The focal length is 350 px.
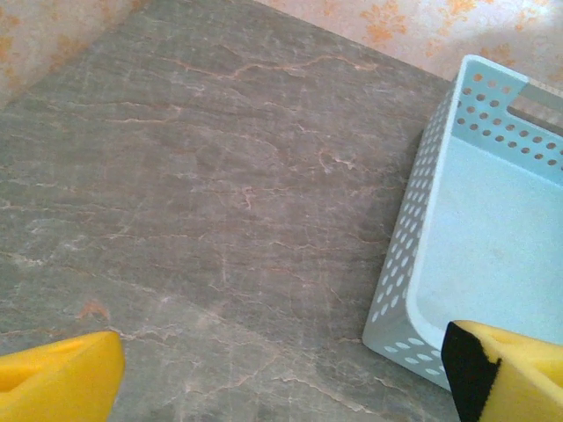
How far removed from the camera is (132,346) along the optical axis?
0.711 ft

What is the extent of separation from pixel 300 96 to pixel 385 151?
10.9cm

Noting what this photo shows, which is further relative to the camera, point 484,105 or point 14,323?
point 484,105

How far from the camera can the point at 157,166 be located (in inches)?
11.49

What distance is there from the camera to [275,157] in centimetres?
32.2

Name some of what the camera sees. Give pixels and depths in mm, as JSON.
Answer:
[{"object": "blue basket", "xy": [493, 229], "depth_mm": 323}]

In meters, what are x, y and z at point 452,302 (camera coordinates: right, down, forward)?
(0.139, 0.072, 0.272)

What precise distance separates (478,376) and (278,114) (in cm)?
30.9

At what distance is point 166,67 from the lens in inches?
14.18

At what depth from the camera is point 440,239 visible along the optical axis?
303mm

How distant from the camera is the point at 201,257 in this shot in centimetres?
25.7

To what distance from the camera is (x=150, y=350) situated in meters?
0.218

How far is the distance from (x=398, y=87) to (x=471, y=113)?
0.096 metres

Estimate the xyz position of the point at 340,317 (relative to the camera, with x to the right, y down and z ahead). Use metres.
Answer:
(0.046, 0.077, 0.252)

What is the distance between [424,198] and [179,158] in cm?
20.0

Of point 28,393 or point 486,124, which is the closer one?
point 28,393

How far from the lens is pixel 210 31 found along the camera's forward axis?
1.336ft

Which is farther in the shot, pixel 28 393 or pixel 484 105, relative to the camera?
pixel 484 105
